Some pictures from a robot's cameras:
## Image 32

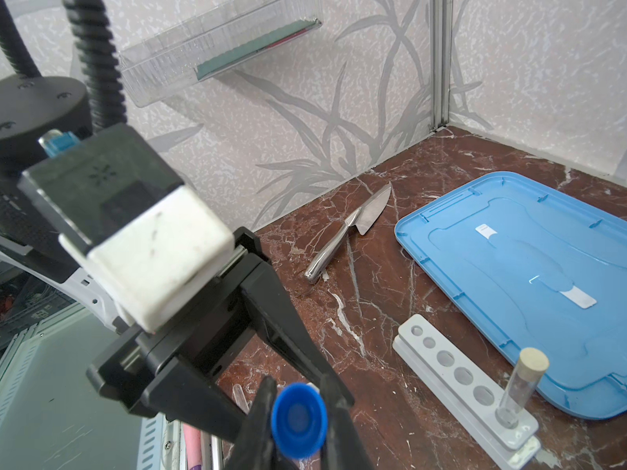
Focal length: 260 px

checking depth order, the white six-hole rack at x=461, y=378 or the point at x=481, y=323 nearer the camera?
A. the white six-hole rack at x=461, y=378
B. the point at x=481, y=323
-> A. the white six-hole rack at x=461, y=378
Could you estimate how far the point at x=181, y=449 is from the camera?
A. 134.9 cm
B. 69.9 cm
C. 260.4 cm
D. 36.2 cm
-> D. 36.2 cm
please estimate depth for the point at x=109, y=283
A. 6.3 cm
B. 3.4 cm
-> A. 6.3 cm
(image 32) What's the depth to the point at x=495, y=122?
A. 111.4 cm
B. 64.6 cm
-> B. 64.6 cm
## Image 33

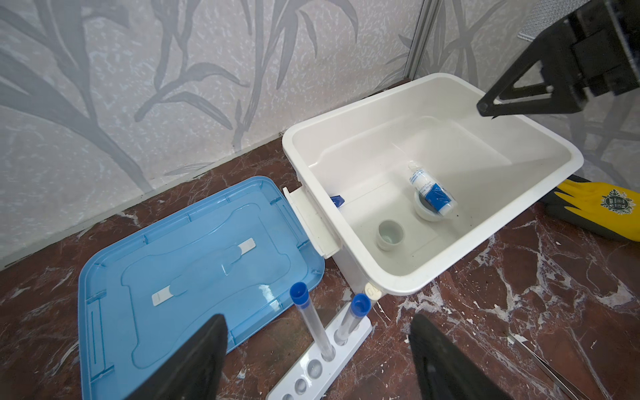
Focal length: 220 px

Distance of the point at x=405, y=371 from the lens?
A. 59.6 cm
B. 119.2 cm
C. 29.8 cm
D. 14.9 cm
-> C. 29.8 cm
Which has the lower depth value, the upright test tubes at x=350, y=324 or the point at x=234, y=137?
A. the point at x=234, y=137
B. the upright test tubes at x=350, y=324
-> B. the upright test tubes at x=350, y=324
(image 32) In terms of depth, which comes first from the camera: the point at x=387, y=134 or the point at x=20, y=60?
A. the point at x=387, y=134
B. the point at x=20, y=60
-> B. the point at x=20, y=60
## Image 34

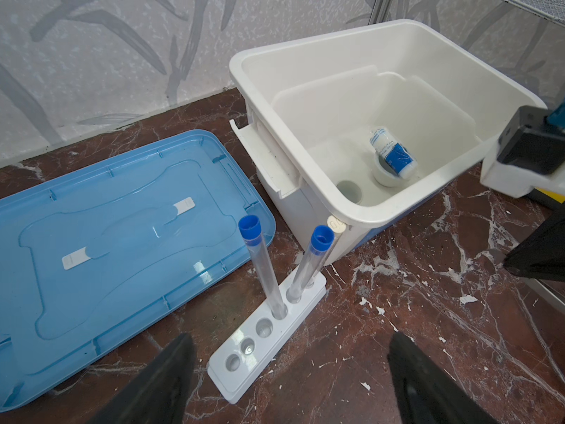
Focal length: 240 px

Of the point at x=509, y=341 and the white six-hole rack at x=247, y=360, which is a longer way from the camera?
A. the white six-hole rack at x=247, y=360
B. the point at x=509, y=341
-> B. the point at x=509, y=341
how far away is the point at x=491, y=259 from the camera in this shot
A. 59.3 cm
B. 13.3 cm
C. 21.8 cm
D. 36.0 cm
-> D. 36.0 cm
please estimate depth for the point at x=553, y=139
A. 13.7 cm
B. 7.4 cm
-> A. 13.7 cm
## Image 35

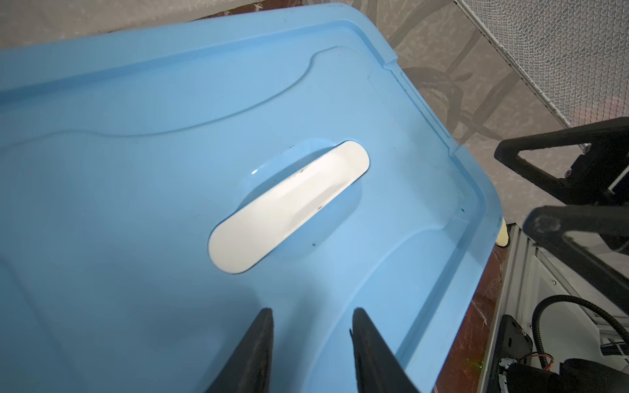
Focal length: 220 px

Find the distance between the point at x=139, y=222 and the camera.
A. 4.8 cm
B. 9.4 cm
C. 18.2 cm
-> B. 9.4 cm
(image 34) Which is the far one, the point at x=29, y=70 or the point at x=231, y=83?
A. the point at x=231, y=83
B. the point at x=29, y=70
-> A. the point at x=231, y=83
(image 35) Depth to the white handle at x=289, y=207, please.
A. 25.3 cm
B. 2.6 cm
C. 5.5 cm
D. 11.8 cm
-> D. 11.8 cm
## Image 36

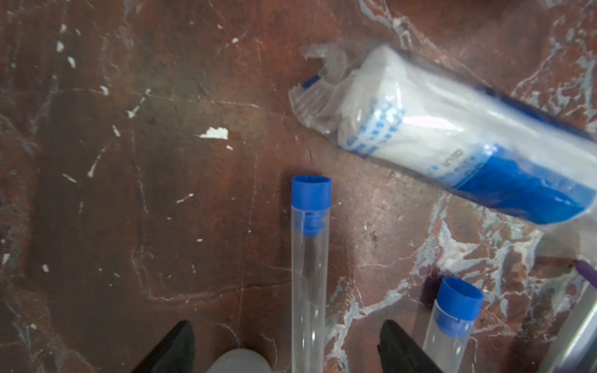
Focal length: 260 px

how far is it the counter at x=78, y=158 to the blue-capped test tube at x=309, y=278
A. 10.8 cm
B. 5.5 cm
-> A. 10.8 cm
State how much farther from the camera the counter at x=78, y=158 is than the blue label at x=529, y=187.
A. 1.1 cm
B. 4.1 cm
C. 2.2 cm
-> C. 2.2 cm
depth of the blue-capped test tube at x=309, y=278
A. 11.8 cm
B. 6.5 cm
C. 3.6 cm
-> A. 11.8 cm
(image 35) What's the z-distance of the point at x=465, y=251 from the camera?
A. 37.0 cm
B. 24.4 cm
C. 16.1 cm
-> C. 16.1 cm
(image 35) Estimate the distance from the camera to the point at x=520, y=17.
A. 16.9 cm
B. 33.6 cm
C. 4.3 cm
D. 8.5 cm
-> B. 33.6 cm
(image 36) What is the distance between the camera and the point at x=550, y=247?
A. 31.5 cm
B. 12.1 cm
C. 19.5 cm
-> B. 12.1 cm
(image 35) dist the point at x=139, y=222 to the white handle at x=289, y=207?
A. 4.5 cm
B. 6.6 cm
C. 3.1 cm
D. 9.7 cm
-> B. 6.6 cm
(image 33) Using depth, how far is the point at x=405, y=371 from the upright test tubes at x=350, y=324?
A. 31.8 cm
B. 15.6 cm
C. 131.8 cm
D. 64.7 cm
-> B. 15.6 cm
